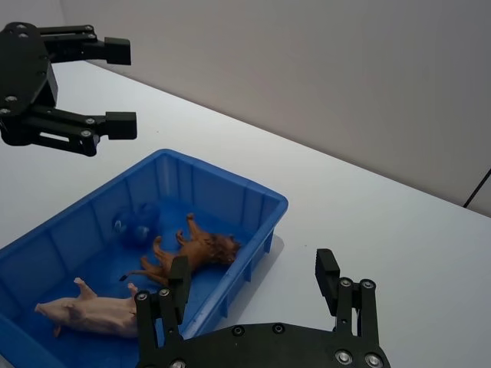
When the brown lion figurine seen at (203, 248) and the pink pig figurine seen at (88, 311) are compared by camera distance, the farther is the brown lion figurine.
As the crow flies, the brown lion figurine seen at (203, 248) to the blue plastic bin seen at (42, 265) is 151mm.
